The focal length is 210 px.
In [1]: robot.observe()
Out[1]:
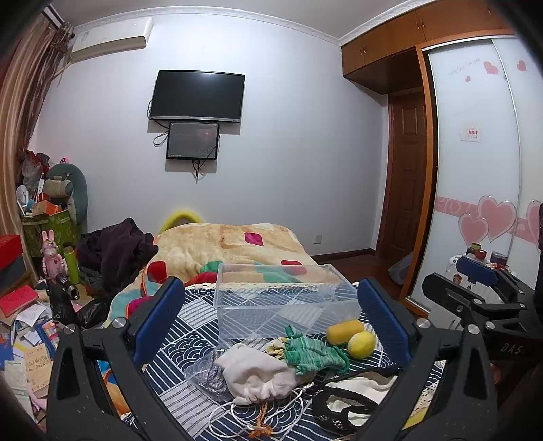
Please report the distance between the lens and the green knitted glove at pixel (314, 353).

~226 mm

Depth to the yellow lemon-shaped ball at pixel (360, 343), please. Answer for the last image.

~252 mm

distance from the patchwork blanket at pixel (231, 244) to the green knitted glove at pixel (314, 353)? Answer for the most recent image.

~676 mm

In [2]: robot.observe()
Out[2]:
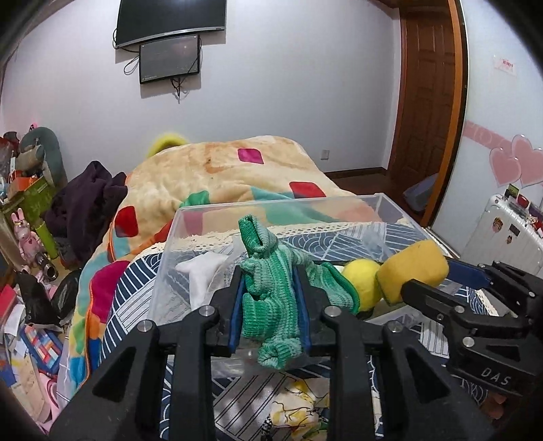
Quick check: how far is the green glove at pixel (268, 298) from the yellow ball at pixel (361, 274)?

~96 mm

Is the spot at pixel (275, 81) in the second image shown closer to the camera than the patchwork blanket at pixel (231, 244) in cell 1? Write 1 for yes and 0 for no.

0

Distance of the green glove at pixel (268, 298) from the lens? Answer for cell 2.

~92 mm

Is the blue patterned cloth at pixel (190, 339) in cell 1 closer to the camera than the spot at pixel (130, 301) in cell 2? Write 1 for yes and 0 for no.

0

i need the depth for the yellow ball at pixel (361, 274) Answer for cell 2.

~153 mm

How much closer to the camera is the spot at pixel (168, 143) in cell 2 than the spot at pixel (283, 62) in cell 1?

320 mm

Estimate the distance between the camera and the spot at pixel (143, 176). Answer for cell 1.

~1380 mm

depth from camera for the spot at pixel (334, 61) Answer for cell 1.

~1694 mm

